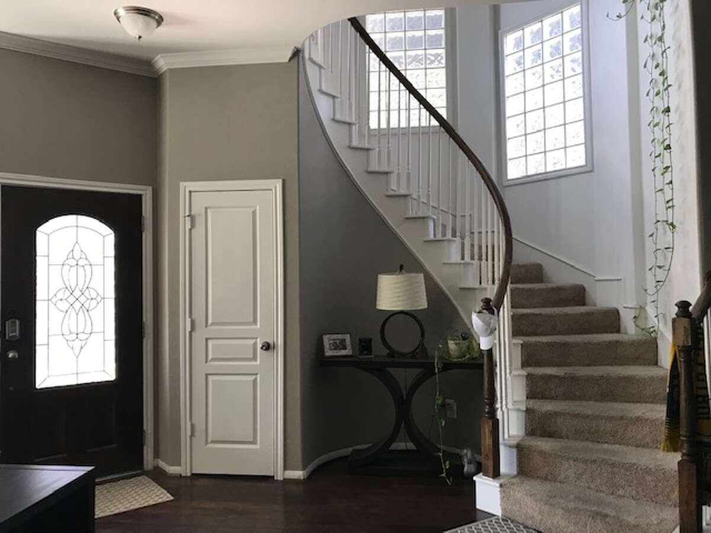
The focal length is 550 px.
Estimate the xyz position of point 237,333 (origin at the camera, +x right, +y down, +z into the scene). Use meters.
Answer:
(-0.83, 0.47, 3.88)

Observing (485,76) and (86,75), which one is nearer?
(86,75)

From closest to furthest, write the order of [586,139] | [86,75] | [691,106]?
[691,106] → [86,75] → [586,139]

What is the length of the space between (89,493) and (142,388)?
6.20 ft

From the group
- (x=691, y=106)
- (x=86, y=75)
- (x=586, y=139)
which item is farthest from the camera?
(x=586, y=139)

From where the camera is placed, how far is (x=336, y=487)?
367cm

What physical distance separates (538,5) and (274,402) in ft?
14.3

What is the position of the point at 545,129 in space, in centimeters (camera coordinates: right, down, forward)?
(178, -128, 514)

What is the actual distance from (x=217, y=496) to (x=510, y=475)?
183 centimetres

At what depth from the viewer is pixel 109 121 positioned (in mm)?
3965

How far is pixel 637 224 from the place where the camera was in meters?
4.16

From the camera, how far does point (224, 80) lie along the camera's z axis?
3963 mm

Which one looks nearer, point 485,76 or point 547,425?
point 547,425

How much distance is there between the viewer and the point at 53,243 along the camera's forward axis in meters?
3.69

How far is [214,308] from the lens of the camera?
12.8 ft

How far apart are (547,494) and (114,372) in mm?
2938

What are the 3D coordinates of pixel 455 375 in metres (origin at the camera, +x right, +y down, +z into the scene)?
(0.79, 0.86, 4.35)

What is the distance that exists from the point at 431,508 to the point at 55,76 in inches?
147

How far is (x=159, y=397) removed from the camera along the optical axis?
13.3 feet

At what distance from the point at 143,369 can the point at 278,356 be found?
1037 millimetres

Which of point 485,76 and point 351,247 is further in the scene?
point 485,76

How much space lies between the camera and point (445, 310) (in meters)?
4.38

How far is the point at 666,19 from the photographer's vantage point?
3475 millimetres
